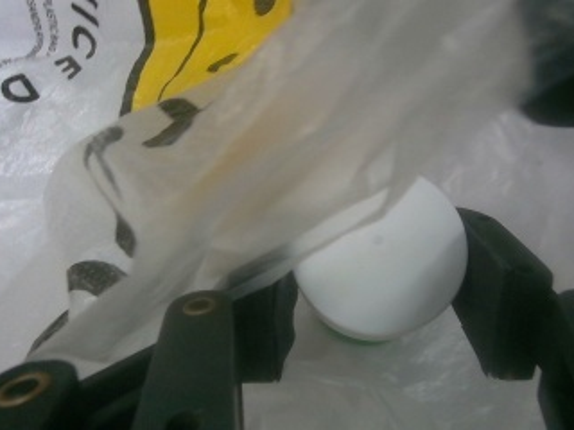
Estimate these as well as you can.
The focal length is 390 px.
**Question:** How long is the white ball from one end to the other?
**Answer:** Roughly 0.032 metres at its longest.

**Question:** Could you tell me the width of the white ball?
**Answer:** Looks like 0.021 metres.

